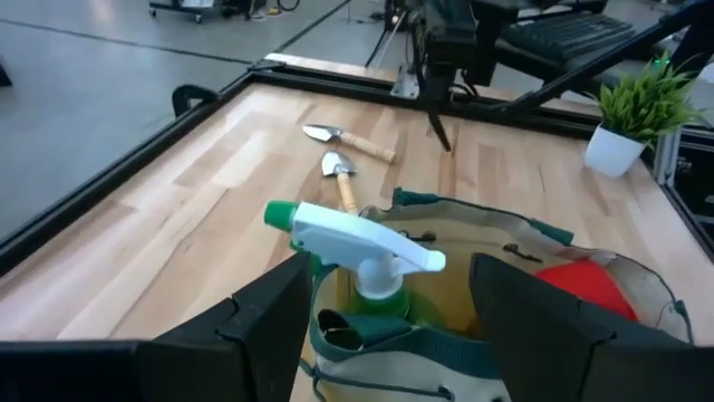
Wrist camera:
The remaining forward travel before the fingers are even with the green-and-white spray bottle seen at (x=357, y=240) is 2.6 in.
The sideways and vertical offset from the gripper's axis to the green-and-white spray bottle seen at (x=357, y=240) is 0.5 in left and 0.9 in down.
